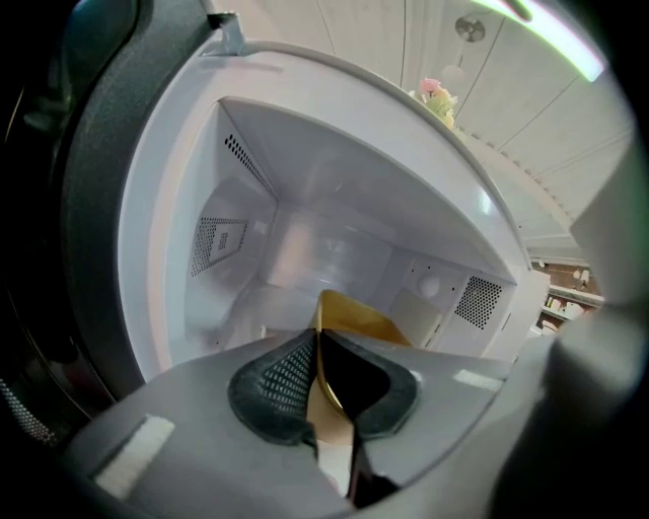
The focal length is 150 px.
I'd like to know which is nearer the camera: the spot at pixel (264, 187) or the spot at pixel (374, 239). Tell me briefly.

Going with the spot at pixel (264, 187).

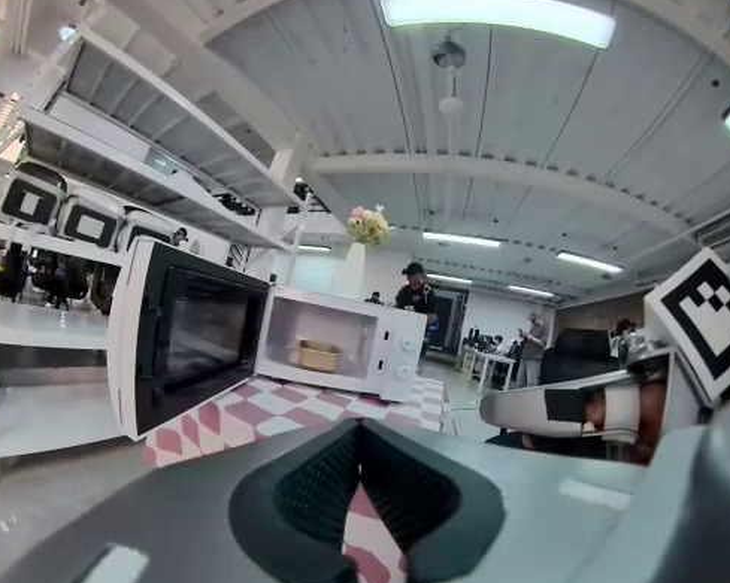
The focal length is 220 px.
I'd like to know which is nearer the camera: the spot at pixel (351, 146) or the small tan container @ (317, 355). Tell me briefly.

Going with the small tan container @ (317, 355).

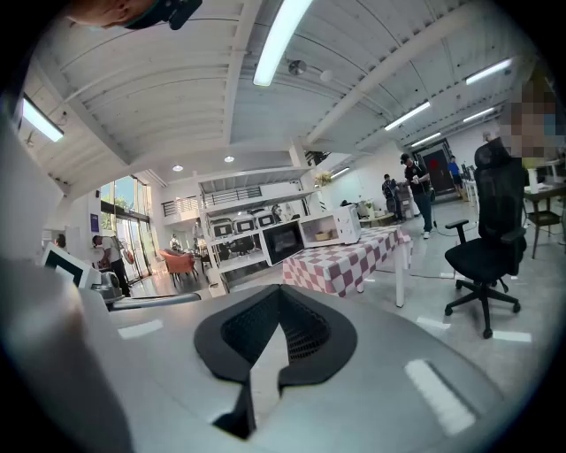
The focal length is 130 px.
I'd like to know which is nearer the camera: the spot at pixel (183, 205) or the spot at pixel (378, 294). Tell me briefly.

Going with the spot at pixel (378, 294).

